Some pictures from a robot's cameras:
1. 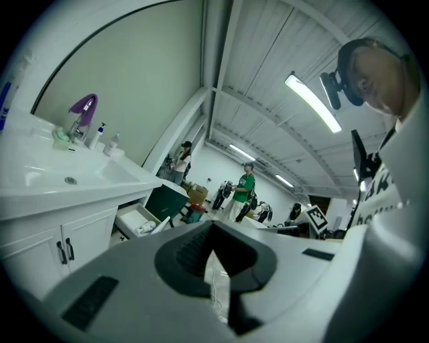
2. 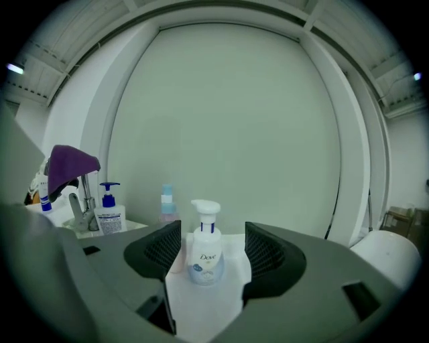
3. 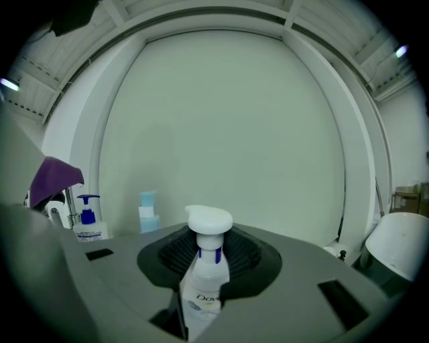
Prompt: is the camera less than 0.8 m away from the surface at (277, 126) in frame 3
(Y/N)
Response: Y.

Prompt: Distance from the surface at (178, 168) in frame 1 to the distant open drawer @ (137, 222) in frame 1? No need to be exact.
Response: Straight line: 1.8 m.

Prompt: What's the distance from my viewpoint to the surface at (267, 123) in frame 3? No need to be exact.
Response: Around 0.3 m.

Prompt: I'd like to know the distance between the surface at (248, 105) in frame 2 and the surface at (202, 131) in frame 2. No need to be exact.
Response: My estimate is 0.2 m.

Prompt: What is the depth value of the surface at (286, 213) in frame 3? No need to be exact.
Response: The camera is 0.3 m from the surface at (286, 213) in frame 3.

